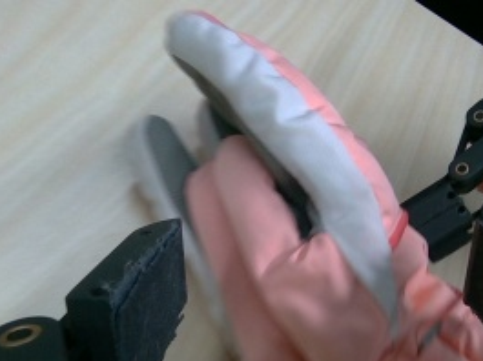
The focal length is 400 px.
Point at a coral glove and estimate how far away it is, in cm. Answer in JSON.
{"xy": [372, 360], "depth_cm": 12.8}
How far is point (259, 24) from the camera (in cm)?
27.1
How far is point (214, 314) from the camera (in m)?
0.170
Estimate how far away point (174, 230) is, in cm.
9.2
